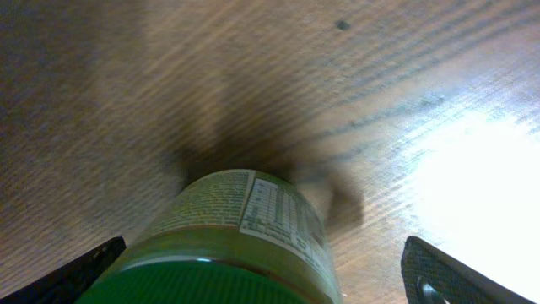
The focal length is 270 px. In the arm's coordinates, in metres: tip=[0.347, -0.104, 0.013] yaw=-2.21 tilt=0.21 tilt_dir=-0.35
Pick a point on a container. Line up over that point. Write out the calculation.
Container: pixel (231, 248)
Going straight down, the gripper lands at: (270, 221)
Offset right in the image ≈ -0.007 m
Offset up in the image ≈ 0.019 m, ignoring height (the point only appears below the landing spot because of the viewpoint)
Image right, in the arm's axes = (cos(yaw), sin(yaw)) = (cos(-2.21), sin(-2.21)) = (-0.597, -0.803)
Image up, in the arm's axes = (-sin(yaw), cos(yaw)) = (0.803, -0.597)
Move = offset right × image right + offset up × image up = -0.007 × (-0.597, -0.803) + 0.019 × (0.803, -0.597) = (0.019, -0.006) m
New position = tip + move = (0.347, -0.104) + (0.019, -0.006) = (0.366, -0.110) m
Length of the move = √(0.019² + (-0.006)²) = 0.01992 m
Lined up before moving (within 0.02 m)? 0.01992 < 0.02, so yes
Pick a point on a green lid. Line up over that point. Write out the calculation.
Green lid: pixel (167, 282)
Going straight down, the gripper lands at: (270, 221)
Offset right in the image ≈ -0.018 m
Offset up in the image ≈ 0.017 m, ignoring height (the point only appears below the landing spot because of the viewpoint)
Image right, in the arm's axes = (cos(yaw), sin(yaw)) = (cos(-2.21), sin(-2.21)) = (-0.597, -0.803)
Image up, in the arm's axes = (-sin(yaw), cos(yaw)) = (0.803, -0.597)
Move = offset right × image right + offset up × image up = -0.018 × (-0.597, -0.803) + 0.017 × (0.803, -0.597) = (0.024, 0.004) m
New position = tip + move = (0.347, -0.104) + (0.024, 0.004) = (0.371, -0.100) m
Length of the move = √(0.024² + 0.004²) = 0.024 m
Lined up before moving (within 0.02 m)? 0.024 ≥ 0.02, so no
